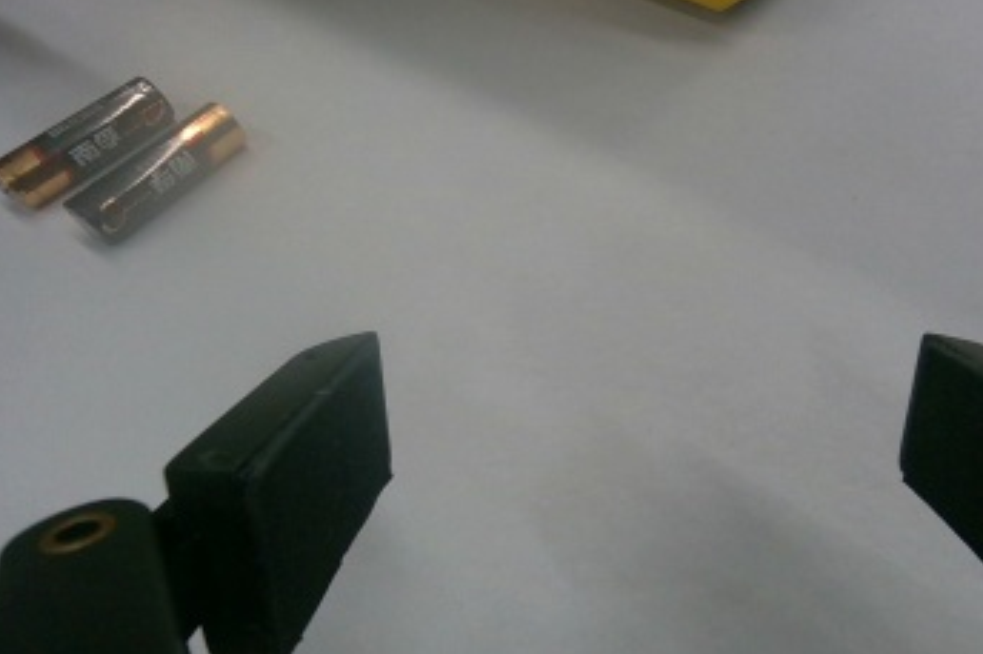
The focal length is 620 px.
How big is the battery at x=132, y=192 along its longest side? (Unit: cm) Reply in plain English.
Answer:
The actual length of the battery at x=132, y=192 is close to 4.8 cm.
